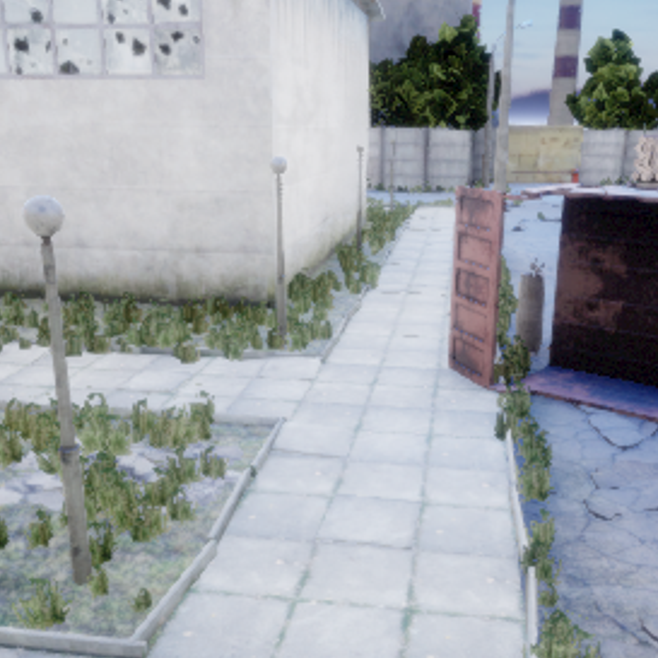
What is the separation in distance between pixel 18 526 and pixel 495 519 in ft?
16.5

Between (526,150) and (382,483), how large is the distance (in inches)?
1981

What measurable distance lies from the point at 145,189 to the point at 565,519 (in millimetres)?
12432

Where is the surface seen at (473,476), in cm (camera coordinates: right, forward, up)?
(175, 917, -178)

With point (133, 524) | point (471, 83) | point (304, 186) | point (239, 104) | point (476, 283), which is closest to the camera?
point (133, 524)

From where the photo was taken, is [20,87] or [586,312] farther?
[20,87]

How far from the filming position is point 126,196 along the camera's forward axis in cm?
1748

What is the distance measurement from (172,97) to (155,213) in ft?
8.21

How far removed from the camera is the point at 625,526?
7970mm

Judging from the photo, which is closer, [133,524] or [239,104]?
[133,524]

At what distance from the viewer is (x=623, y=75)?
61.6m

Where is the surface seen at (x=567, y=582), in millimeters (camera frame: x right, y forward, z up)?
(2222, 6993, -2355)

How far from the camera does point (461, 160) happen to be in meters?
47.9

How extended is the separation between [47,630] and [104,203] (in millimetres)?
12670

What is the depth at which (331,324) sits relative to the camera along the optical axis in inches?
641

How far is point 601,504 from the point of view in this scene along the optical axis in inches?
330

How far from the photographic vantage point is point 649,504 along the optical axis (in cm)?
843

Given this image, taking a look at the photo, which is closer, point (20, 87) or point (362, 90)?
point (20, 87)

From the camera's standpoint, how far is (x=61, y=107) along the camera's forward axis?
17214 mm

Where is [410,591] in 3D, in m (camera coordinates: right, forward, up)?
(0.75, 6.87, -2.39)

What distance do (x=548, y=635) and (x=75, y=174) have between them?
15.0 metres

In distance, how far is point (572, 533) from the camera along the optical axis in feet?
25.7

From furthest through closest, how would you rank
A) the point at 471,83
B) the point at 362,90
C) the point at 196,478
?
the point at 471,83, the point at 362,90, the point at 196,478
